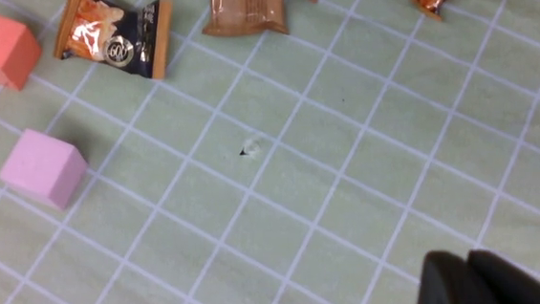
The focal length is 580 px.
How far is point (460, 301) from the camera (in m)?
0.09
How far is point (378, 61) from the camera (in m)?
0.43
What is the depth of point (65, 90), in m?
0.42
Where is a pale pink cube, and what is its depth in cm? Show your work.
Pixel: (43, 167)
Edge pixels: (12, 151), (77, 184)
Apparent size = √((77 − 12)² + (184 − 151)²) = 73 px
Actual size ≈ 4.7 cm
Depth = focal length × actual size / apparent size = 580 × 4.7 / 73 = 37.3 cm
